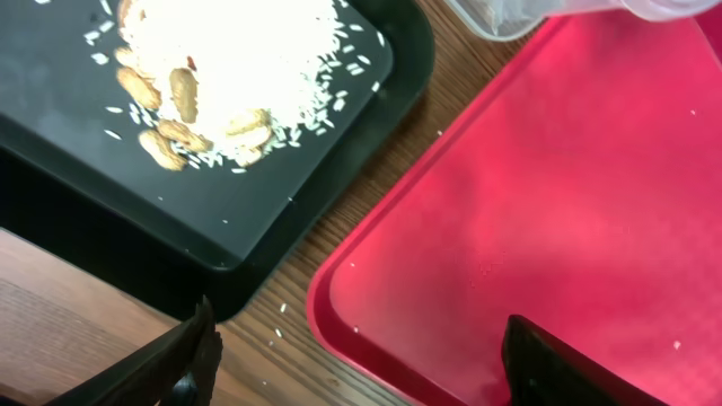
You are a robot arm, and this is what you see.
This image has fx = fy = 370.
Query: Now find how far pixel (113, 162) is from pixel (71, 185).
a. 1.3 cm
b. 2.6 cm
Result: b
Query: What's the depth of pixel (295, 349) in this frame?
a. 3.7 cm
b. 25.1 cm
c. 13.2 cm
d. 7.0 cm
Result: b
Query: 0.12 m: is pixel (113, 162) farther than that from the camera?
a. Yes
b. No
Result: a
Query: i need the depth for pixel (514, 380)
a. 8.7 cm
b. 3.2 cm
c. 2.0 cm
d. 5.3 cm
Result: a
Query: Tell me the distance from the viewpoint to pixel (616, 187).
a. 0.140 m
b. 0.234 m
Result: b
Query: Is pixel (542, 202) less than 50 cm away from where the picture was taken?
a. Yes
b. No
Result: a
